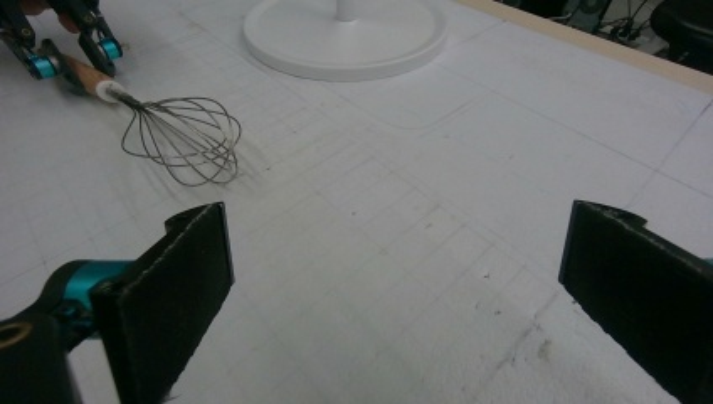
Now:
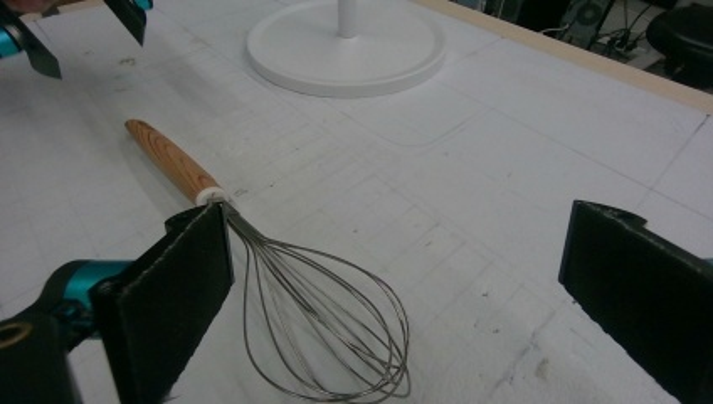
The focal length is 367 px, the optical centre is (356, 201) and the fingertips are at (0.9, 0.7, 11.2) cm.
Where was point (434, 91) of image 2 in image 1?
[434, 75]
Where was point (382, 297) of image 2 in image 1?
[381, 279]
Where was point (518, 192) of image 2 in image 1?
[520, 174]
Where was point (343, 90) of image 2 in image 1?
[342, 73]
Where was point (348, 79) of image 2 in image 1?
[347, 63]
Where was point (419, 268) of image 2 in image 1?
[419, 250]
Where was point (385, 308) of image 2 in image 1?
[385, 290]
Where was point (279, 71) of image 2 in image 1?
[277, 55]
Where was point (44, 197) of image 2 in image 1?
[37, 182]
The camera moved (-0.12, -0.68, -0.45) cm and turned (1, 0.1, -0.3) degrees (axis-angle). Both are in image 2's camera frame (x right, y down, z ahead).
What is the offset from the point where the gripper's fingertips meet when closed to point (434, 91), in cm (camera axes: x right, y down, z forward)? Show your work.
Same point in image 1: (434, 75)
Lens distortion: small
With the camera's turn undone = (434, 75) rotated by (-1, -0.1, 0.3) degrees = (434, 83)
Parallax in y = 83 - 91 = -8 px, too small to triangulate
Estimated depth ~ 32.6 cm
Right of the camera = (x - centre x) * depth / focal length = (434 - 356) * 32.6 / 367 = 6.9 cm
Down from the camera = (y - centre y) * depth / focal length = (91 - 201) * 32.6 / 367 = -9.8 cm
Offset = (right, down, depth) - fingertips = (6.9, -9.8, 32.6) - (0.9, 0.7, 11.2) = (6.0, -10.5, 21.4) cm
Would closing now pinch that exact spot? no
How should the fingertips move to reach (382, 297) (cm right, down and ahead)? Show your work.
Same point in image 1: (381, 279)
Lens distortion: small
With the camera's turn undone = (381, 279) rotated by (-1, -0.1, 0.3) degrees = (380, 286)
Parallax in y = 286 - 297 = -11 px
Pixels from centre = 286 - 201 = 85 px
Depth = (focal length * move down - pixels from centre * move ahead) / parallax = (367 * (-0.68) - 85 * (-0.45)) / (-11) = (-249.56 - (-38.25)) / (-11) = -211.31 / (-11) = 19.2 cm
Right of the camera = (x - centre x) * depth / focal length = (382 - 356) * 19.2 / 367 = 1.4 cm
Down from the camera = (y - centre y) * depth / focal length = (297 - 201) * 19.2 / 367 = 5.0 cm
Offset = (right, down, depth) - fingertips = (1.4, 5.0, 19.2) - (0.9, 0.7, 11.2) = (0.5, 4.3, 8.0) cm
Would closing now pinch that exact spot? no
